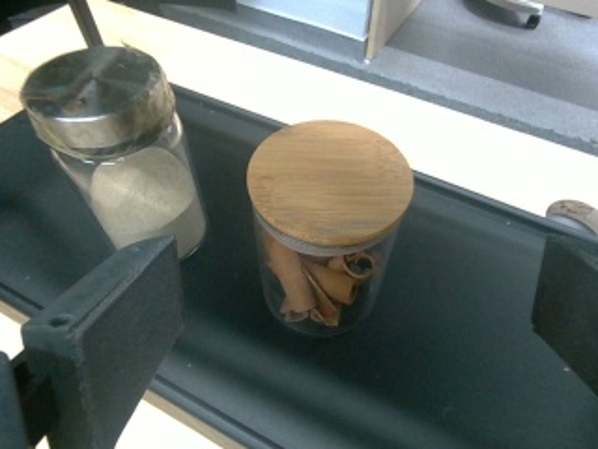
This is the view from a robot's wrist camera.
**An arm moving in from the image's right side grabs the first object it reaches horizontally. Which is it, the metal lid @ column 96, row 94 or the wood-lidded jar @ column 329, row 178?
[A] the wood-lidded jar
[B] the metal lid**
A

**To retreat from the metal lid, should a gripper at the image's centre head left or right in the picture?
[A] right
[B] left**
A

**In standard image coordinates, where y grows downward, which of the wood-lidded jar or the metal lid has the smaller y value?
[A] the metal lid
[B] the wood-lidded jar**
A

